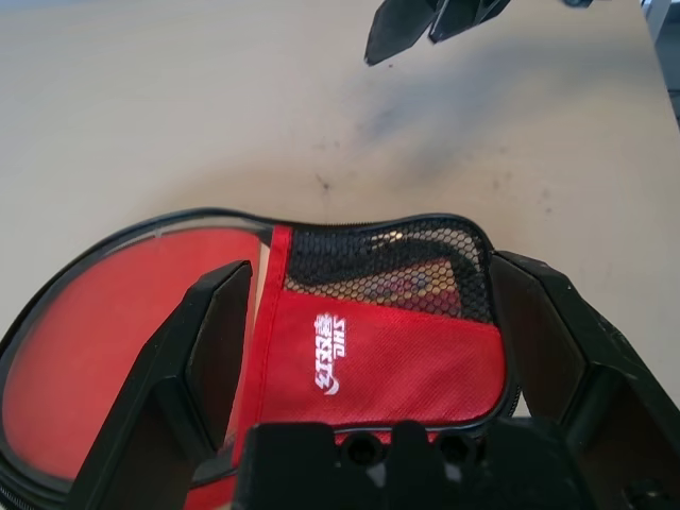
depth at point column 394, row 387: 19.5 cm.
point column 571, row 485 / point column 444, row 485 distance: 1.7 cm.
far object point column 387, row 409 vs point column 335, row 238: Point column 335, row 238.
